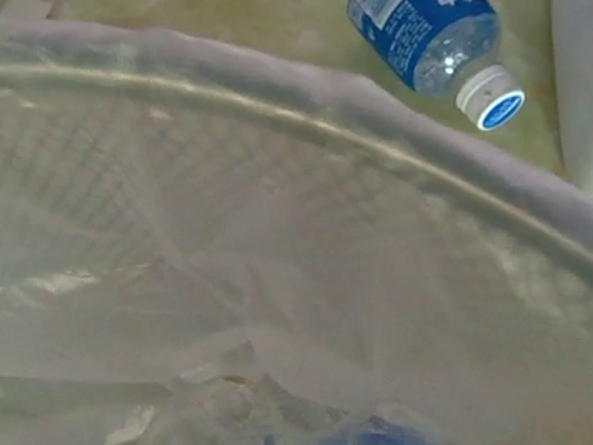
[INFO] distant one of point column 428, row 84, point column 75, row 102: point column 428, row 84
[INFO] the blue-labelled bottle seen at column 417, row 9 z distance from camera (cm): 36
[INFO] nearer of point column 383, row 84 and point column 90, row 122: point column 90, row 122
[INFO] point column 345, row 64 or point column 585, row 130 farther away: point column 345, row 64
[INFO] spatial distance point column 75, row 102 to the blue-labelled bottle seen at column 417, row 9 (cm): 30
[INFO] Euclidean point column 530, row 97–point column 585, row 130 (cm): 7
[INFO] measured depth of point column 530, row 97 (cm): 39
